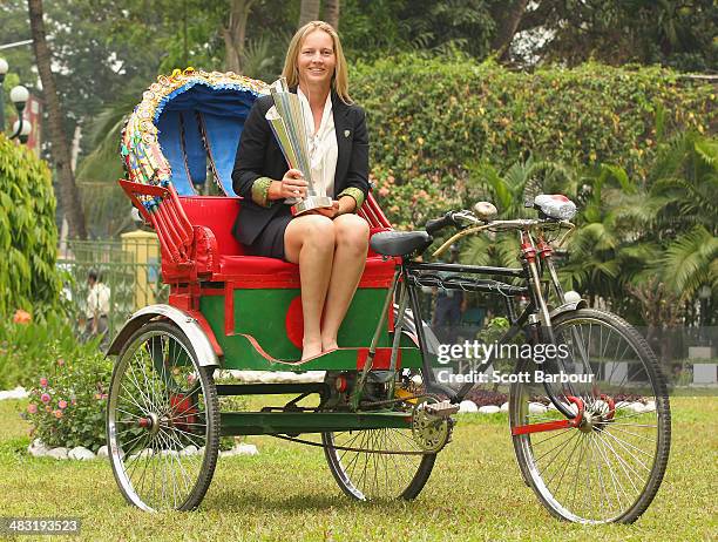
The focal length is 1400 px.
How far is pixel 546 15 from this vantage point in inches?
1070

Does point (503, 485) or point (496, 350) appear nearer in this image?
point (496, 350)

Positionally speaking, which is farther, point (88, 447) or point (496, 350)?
point (88, 447)

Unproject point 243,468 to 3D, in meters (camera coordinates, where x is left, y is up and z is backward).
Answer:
(0.65, -1.11, -7.88)

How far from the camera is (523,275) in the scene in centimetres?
563

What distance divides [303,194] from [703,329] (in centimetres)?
846

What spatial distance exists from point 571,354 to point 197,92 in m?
2.64

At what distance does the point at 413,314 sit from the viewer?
6012mm

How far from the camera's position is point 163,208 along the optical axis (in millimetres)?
6344

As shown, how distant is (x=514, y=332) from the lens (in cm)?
574

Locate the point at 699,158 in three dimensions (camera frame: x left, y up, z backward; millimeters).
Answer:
(-3739, 1229, -15367)

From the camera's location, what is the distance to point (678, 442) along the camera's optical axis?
9227mm

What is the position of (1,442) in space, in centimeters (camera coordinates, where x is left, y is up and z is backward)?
(231, -111, -905)

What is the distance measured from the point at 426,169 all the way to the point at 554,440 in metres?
11.7

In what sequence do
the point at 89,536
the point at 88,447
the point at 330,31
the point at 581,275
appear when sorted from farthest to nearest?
the point at 581,275
the point at 88,447
the point at 330,31
the point at 89,536

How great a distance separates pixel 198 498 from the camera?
582cm

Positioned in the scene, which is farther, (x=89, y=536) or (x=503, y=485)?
(x=503, y=485)

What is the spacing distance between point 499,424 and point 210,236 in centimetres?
541

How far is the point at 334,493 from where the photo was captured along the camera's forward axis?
271 inches

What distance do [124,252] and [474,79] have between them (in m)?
4.90

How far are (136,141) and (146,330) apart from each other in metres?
0.93

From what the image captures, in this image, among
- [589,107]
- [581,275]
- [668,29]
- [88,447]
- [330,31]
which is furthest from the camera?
[668,29]

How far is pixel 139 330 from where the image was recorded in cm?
631
